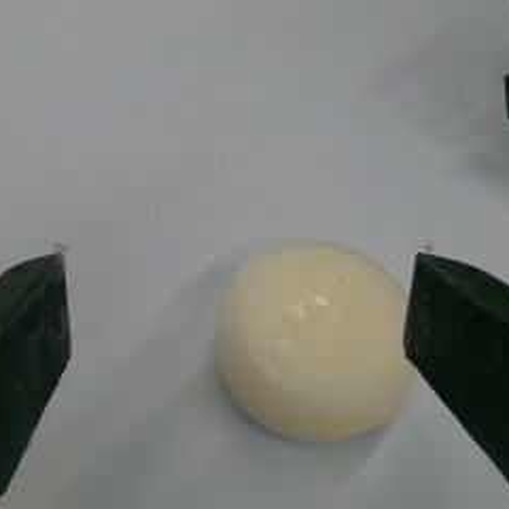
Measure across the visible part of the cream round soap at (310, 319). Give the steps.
Real span ≈ 6.4 cm
Edge pixels: (302, 243), (323, 441)
Apparent span = √((323 − 302)² + (441 − 243)²) = 199 px
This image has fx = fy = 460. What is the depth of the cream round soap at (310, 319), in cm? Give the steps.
Depth = focal length × real span / apparent span = 460 × 6.4 / 199 = 14.8 cm
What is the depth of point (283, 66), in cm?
29.0
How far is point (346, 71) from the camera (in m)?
0.292
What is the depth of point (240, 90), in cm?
27.4
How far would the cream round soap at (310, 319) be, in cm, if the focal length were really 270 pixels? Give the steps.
Depth = focal length × real span / apparent span = 270 × 6.4 / 199 = 8.7 cm
